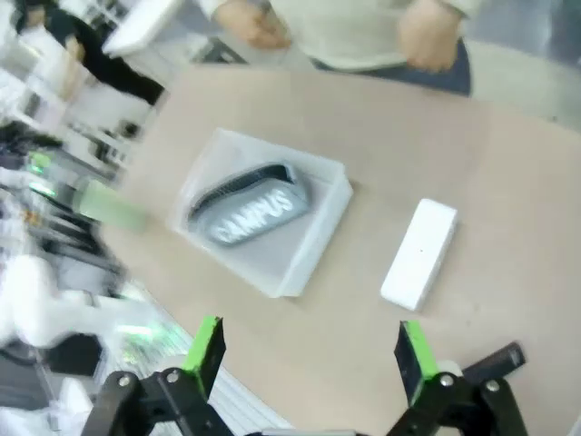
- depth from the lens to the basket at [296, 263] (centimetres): 45.7
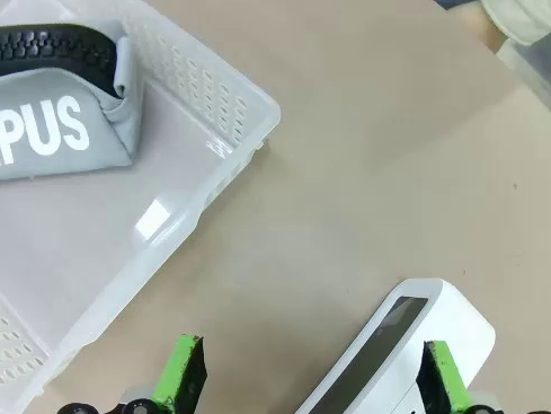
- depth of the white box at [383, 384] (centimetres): 18.5
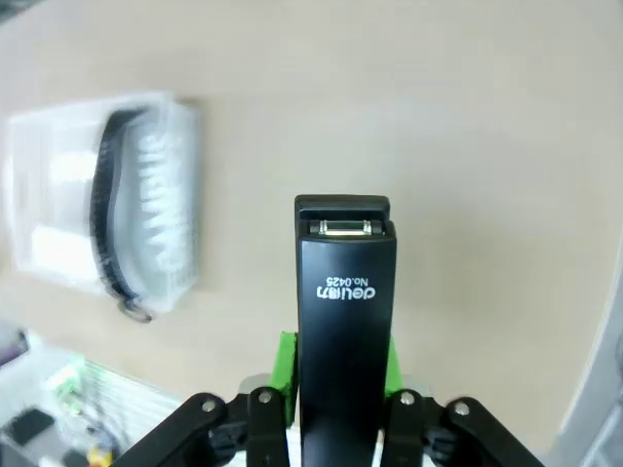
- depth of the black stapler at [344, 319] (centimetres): 10.5
